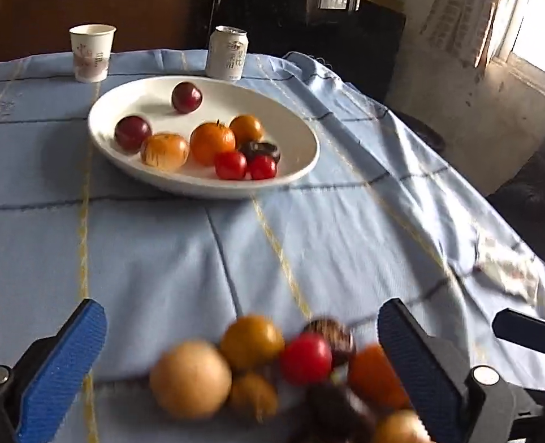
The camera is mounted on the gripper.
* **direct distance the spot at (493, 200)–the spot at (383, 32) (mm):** 933
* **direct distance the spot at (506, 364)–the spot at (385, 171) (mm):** 272
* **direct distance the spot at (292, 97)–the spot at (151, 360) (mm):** 500
